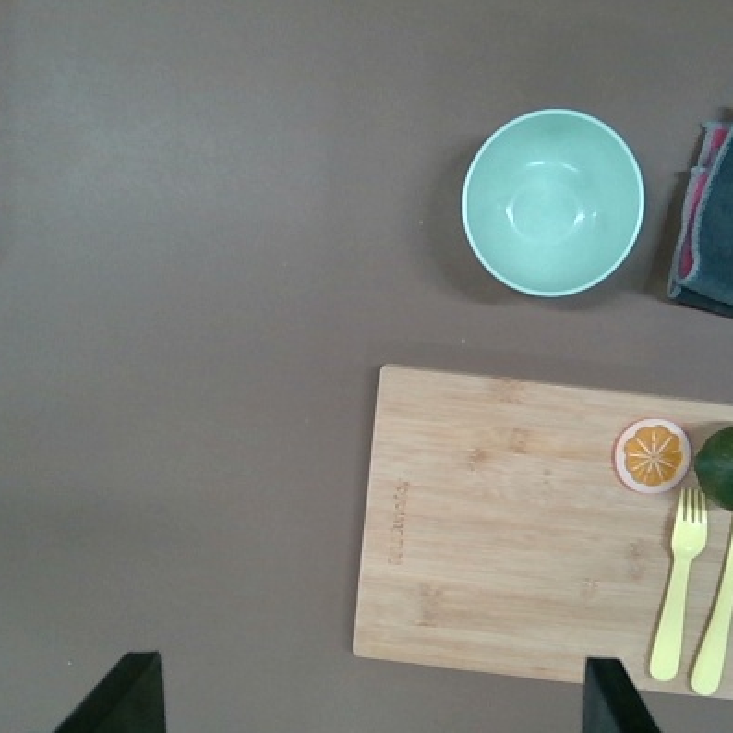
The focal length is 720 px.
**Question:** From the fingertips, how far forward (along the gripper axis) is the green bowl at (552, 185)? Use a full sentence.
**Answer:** The remaining forward travel before the fingers are even with the green bowl at (552, 185) is 364 millimeters.

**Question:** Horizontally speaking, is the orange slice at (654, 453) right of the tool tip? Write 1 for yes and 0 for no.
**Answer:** 1

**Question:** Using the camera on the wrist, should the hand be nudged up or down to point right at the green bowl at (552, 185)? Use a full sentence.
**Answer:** Aiming the end effector at the green bowl at (552, 185) requires, in the camera image, a move up.

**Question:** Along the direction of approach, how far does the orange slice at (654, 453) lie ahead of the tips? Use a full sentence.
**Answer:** The orange slice at (654, 453) lies ahead of the gripper tips, along the gripper axis, by 369 millimeters.

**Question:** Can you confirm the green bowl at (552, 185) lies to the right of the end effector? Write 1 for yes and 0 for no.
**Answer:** 1

